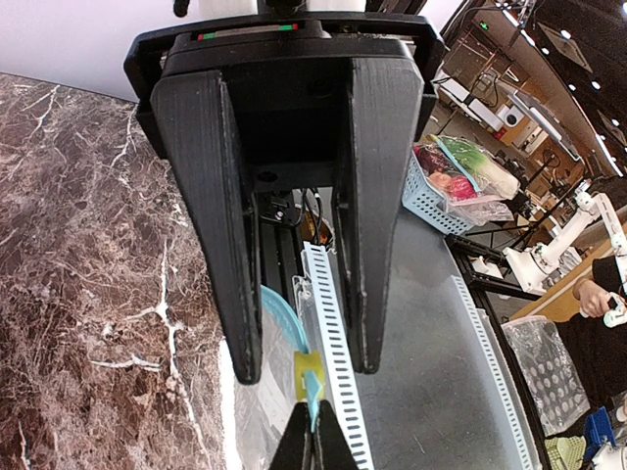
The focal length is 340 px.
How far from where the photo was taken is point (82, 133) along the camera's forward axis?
1.435 feet

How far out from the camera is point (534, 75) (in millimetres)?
3819

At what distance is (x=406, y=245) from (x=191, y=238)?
43.2cm

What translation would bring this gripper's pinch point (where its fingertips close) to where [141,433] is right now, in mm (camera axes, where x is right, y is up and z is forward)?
(-151, -125, 152)

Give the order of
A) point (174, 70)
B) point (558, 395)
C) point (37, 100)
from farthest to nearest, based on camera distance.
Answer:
point (558, 395) → point (37, 100) → point (174, 70)

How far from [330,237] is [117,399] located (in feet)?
1.334

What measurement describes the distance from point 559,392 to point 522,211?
150.61 inches

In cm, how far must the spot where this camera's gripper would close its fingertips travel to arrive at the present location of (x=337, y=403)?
30.6

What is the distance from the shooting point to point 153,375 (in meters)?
0.287

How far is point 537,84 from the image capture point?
3.861m

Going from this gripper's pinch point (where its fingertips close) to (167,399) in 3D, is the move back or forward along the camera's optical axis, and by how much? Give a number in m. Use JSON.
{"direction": "forward", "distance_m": 0.186}

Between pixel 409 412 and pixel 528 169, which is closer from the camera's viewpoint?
pixel 409 412

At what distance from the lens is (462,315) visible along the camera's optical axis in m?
0.608

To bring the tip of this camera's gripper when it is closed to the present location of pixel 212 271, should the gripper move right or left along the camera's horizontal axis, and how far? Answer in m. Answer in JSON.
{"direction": "left", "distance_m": 0.024}

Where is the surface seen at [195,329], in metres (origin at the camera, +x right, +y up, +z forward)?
(-0.119, -0.101, 0.344)

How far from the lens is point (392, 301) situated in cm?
53.4

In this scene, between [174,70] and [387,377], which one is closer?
[174,70]

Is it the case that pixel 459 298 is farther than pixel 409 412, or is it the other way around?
pixel 459 298

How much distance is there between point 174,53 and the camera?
0.261ft

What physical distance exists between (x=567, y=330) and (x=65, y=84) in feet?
4.781

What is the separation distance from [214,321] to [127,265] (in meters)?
0.120

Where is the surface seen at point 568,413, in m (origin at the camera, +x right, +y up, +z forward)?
(0.665, -0.447, 0.581)

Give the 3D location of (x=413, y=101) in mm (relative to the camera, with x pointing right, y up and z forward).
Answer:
(27, 34, 77)

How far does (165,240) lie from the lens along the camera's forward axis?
401 millimetres

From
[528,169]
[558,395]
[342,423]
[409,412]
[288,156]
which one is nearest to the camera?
[288,156]

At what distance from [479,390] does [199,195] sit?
1.960 ft

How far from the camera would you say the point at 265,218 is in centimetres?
50.5
